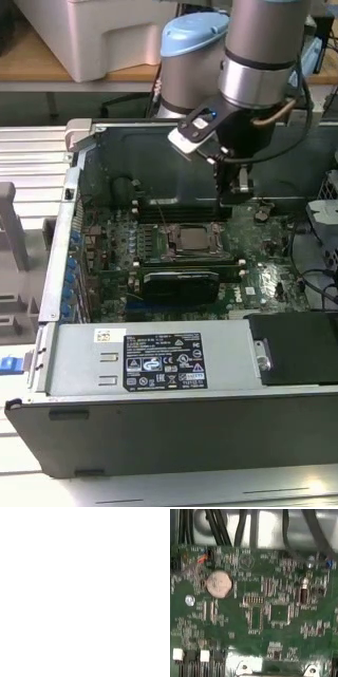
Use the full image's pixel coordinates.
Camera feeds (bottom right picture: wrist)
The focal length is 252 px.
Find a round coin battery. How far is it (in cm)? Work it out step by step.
Location: (218, 584)
Opposite edges: (209, 593), (229, 574)
Span in pixels = √((229 − 209)² + (593 − 574)²) = 28 px
Actual span ≈ 2.1 cm
Depth = focal length × actual span / span in pixels = 252 × 2.1 / 28 = 18.9 cm
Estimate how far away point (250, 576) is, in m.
0.20
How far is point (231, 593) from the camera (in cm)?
20.2
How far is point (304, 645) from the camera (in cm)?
20.6
